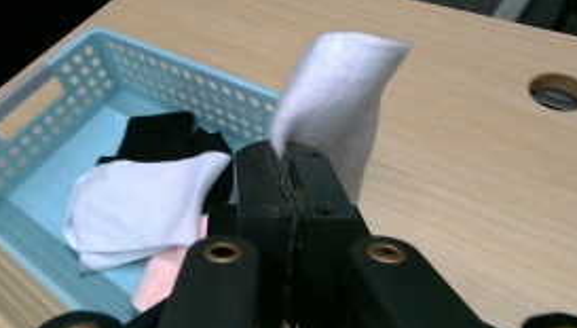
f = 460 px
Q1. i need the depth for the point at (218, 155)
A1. 38.3 cm.

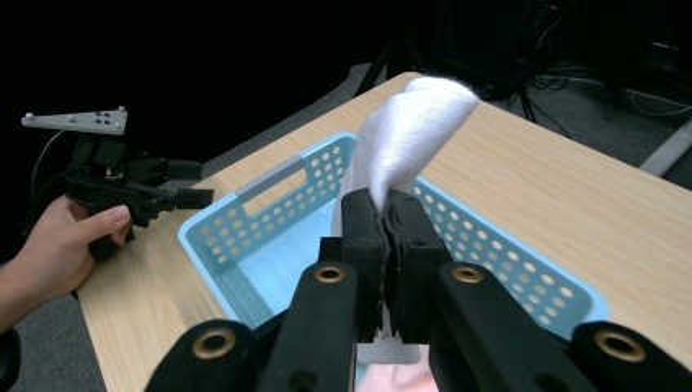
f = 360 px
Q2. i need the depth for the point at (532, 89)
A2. 167.7 cm.

